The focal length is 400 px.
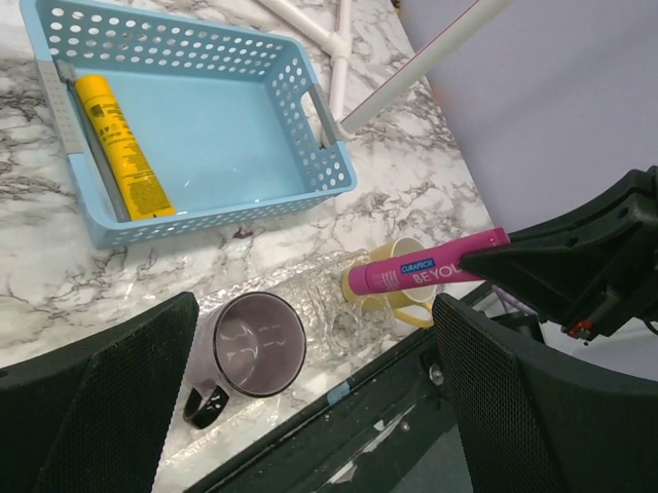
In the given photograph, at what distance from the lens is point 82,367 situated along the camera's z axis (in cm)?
8.2

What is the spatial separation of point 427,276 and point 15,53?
0.431m

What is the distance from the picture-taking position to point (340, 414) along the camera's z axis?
0.476 metres

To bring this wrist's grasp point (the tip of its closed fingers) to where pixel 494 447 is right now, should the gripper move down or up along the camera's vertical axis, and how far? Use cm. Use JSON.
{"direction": "down", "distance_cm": 2.7}

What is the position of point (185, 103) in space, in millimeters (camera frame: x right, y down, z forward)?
(-173, -175, 472)

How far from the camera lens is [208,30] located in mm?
428

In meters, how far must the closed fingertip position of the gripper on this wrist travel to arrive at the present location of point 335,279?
0.385

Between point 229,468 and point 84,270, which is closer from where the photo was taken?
point 84,270

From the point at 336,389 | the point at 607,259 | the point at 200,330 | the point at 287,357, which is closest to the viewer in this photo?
the point at 607,259

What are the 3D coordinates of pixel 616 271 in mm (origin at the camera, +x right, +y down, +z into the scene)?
(167, 12, 234)

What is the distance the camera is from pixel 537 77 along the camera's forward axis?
2.481 ft

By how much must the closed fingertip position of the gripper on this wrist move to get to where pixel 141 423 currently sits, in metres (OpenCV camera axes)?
(-0.044, 0.027, -0.043)

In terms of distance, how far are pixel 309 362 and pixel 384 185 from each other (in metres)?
0.326

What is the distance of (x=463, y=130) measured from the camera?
88.0 centimetres

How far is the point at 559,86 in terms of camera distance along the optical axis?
0.734m

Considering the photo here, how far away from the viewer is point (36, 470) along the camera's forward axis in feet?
0.230

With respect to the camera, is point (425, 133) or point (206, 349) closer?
point (206, 349)

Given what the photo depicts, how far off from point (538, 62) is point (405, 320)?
0.582 meters

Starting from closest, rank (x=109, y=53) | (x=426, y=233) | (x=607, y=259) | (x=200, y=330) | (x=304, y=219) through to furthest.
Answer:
(x=607, y=259)
(x=200, y=330)
(x=109, y=53)
(x=304, y=219)
(x=426, y=233)

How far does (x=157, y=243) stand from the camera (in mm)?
403

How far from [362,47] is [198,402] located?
68.1 centimetres

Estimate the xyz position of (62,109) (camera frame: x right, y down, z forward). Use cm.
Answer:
(-20.8, -10.9, 30.6)

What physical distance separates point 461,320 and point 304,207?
411mm

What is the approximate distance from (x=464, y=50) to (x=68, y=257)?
82.5 cm

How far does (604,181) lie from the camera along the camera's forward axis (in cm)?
72.0

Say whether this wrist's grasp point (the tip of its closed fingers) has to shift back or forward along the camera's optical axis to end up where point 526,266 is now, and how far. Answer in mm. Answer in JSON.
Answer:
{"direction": "forward", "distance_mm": 126}

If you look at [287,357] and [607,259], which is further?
[287,357]
